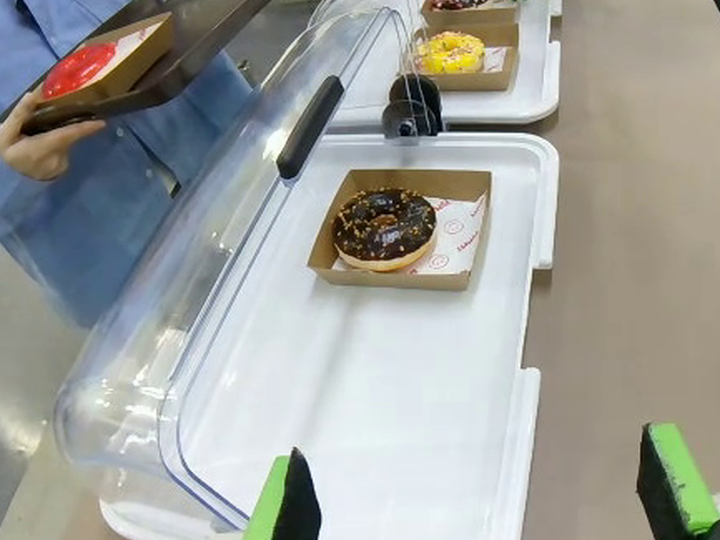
Of the spot at pixel 524,457 and the spot at pixel 115,274, is the latter farther from the camera?
a. No
b. Yes
-> b.
How much distance separates the camera from the spot at pixel 476,85?
a. 110 inches
b. 54 inches
c. 13 inches
d. 27 inches
-> d.
Tell me which of the spot at pixel 245,412 and the spot at pixel 516,140 is more distant from the lens.
a. the spot at pixel 516,140
b. the spot at pixel 245,412
-> a.
I want to know how far the spot at pixel 546,77 is from the camera.
a. 41 inches
b. 26 inches
-> b.
